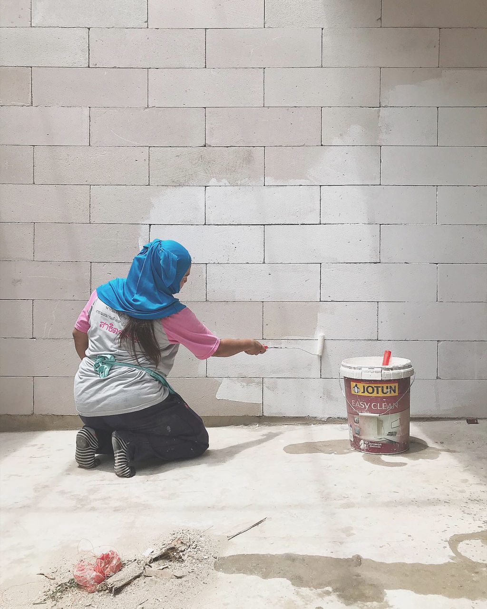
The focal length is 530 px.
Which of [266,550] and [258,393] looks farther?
[258,393]

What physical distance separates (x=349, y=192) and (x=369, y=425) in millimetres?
1482

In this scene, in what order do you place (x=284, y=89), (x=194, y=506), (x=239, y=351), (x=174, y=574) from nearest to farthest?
(x=174, y=574) → (x=194, y=506) → (x=239, y=351) → (x=284, y=89)

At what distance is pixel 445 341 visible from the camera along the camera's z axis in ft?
11.3

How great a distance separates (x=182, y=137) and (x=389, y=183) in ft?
4.47

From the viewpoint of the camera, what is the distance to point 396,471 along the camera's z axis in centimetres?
262

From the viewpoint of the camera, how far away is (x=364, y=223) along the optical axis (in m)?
3.44

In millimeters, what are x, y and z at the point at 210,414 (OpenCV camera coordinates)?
(-217, 718, 3492)

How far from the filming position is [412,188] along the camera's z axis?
3418mm

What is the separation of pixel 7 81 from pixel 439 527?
137 inches

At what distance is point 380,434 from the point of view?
286 centimetres

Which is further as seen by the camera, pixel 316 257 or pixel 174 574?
pixel 316 257

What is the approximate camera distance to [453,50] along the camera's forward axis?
3375mm

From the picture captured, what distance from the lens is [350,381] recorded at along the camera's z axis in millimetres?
2930

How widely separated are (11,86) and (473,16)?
2964 mm

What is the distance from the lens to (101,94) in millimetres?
3408

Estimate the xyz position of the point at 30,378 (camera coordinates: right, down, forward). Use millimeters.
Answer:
(-1391, 479, 3477)

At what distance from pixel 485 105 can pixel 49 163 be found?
9.21ft

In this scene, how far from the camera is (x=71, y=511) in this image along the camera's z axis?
2211 mm

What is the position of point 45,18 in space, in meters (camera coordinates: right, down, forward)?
(-1.26, -1.82, 3.38)

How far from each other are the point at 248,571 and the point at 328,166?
2504 millimetres

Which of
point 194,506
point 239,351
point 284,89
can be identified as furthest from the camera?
point 284,89
